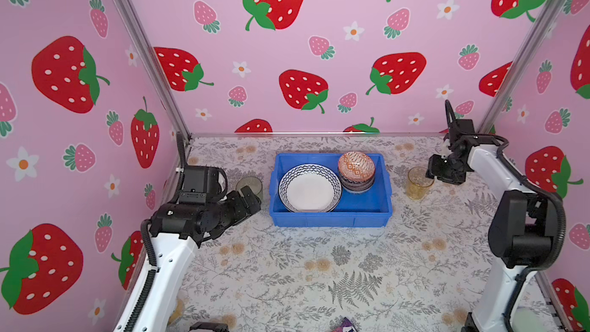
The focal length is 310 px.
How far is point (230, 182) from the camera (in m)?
1.105
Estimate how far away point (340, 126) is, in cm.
124.7
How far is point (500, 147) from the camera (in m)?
0.681
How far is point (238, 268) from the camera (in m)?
0.903
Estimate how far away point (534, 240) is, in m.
0.541
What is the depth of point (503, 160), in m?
0.633
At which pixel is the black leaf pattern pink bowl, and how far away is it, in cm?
(358, 190), 99.4 cm
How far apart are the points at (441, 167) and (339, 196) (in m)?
0.320
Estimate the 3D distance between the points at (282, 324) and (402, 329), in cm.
31.1
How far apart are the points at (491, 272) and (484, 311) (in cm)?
9.1
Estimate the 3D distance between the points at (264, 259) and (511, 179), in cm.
67.1
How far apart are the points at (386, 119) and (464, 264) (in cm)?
59.3
